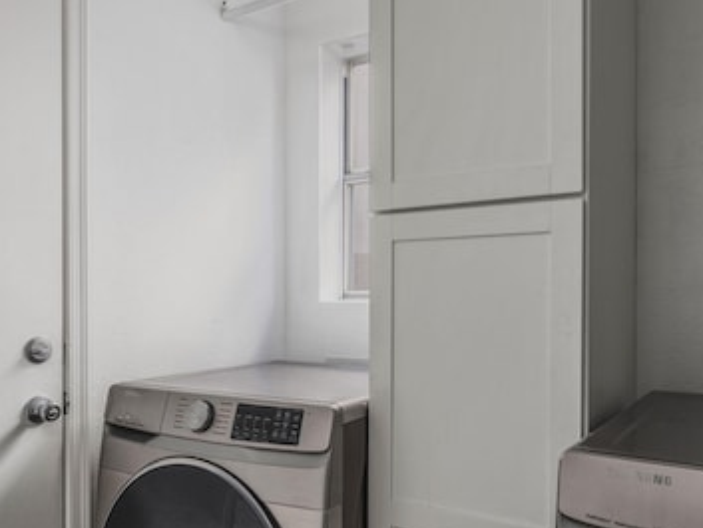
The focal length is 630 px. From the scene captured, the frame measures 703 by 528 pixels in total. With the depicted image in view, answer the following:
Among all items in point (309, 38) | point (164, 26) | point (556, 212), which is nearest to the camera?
point (556, 212)

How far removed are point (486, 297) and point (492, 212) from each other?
0.54 feet

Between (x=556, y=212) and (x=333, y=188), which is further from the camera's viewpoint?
(x=333, y=188)

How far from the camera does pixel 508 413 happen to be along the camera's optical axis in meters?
1.15

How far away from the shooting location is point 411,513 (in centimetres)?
125

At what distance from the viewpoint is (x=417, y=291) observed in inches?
50.4

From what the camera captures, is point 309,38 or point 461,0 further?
point 309,38

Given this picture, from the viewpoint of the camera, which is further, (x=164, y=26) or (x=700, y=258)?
(x=164, y=26)

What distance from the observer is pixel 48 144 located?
1626 millimetres

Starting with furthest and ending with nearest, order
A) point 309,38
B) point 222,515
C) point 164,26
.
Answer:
point 309,38, point 164,26, point 222,515

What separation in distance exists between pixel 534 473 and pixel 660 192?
802 millimetres

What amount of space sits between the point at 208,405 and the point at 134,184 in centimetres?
74

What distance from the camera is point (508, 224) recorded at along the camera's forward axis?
1171mm

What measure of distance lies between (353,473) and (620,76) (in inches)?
40.4

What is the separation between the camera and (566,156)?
43.8 inches

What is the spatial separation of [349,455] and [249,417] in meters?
0.24

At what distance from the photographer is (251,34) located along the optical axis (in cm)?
226

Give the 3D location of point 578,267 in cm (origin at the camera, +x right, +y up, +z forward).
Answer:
(40, -1, 109)

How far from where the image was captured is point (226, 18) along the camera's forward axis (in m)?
2.14

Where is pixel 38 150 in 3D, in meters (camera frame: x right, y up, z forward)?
(-0.78, 0.28, 1.60)

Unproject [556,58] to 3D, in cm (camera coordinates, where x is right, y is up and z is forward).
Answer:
(37, 36, 113)

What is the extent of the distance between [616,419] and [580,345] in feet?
0.58

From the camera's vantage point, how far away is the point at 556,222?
1.12 metres
